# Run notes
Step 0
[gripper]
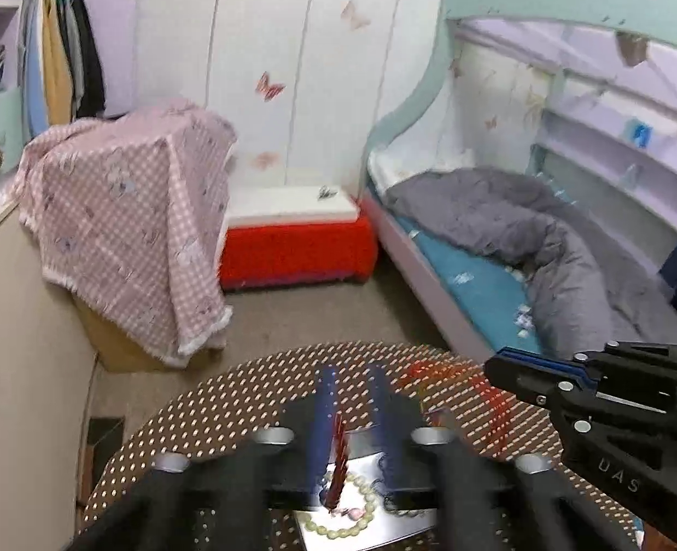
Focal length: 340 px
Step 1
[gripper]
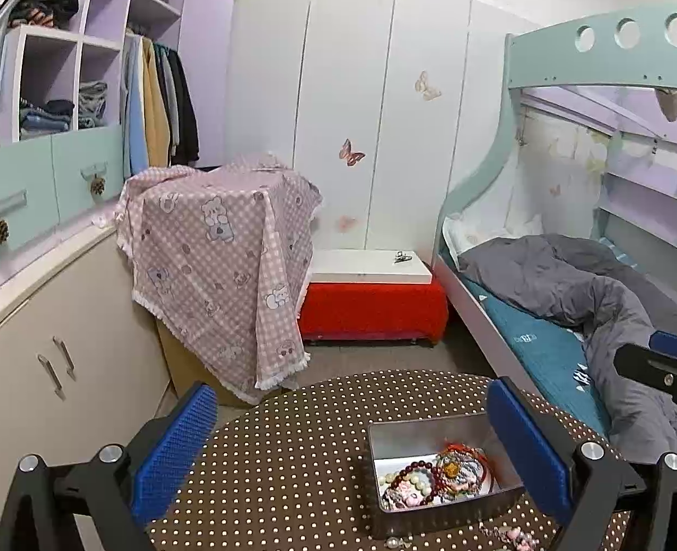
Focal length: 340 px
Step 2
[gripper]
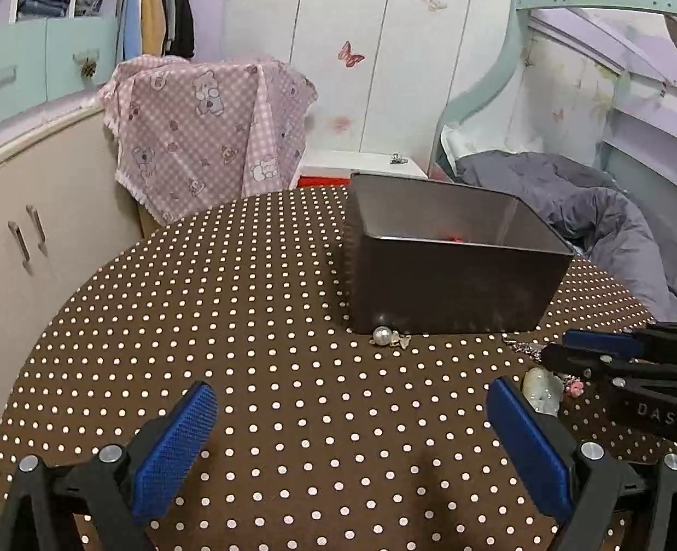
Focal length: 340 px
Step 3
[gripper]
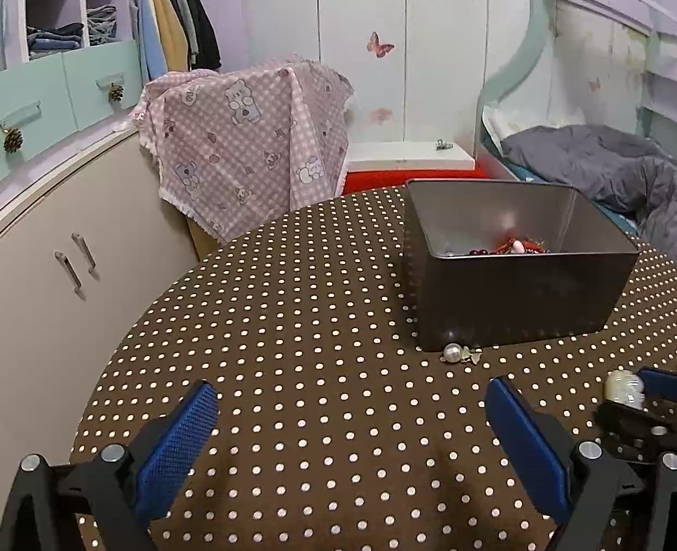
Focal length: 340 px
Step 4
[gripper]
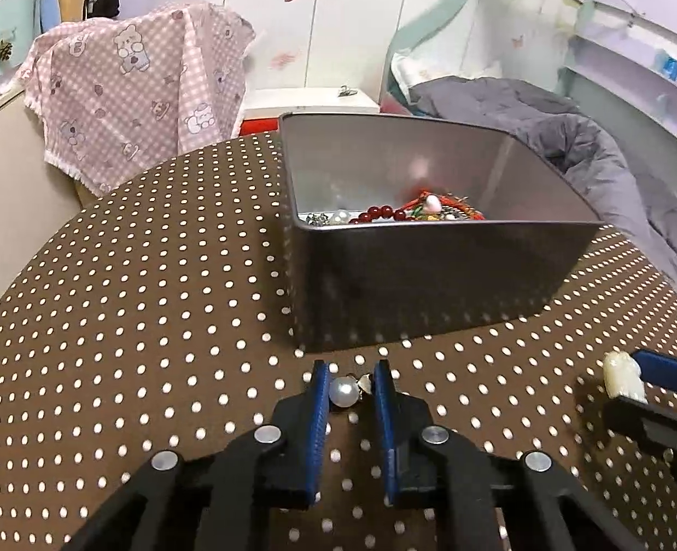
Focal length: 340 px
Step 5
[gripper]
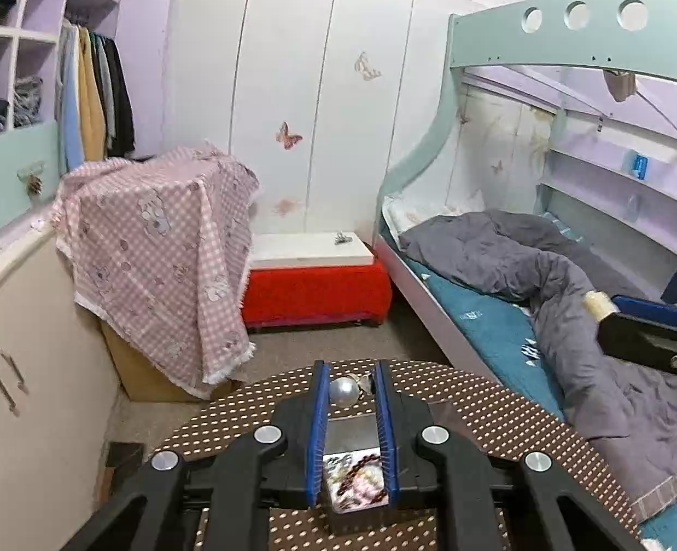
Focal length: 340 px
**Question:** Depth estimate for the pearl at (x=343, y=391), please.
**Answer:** About 0.122 m

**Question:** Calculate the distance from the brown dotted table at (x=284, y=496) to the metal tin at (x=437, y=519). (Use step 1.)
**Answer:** About 0.145 m

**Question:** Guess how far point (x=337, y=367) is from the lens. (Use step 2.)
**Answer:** About 0.180 m

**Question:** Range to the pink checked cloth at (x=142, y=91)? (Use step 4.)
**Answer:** About 0.642 m

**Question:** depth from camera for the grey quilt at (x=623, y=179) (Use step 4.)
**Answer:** About 0.616 m

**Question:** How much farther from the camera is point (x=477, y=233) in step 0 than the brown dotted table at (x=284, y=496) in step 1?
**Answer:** 0.888 m

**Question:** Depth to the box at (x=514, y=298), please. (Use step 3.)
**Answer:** About 0.163 m

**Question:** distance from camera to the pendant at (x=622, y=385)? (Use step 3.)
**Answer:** About 0.136 m

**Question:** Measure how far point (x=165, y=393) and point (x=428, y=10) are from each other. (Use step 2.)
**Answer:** About 1.749 m

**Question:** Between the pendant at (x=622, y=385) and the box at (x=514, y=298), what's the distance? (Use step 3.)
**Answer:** About 0.090 m

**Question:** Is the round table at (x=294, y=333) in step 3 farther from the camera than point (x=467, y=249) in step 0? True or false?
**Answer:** False

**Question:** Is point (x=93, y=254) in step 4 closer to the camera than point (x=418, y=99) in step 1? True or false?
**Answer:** True

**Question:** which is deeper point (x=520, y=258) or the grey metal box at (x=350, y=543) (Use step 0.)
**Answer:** Point (x=520, y=258)

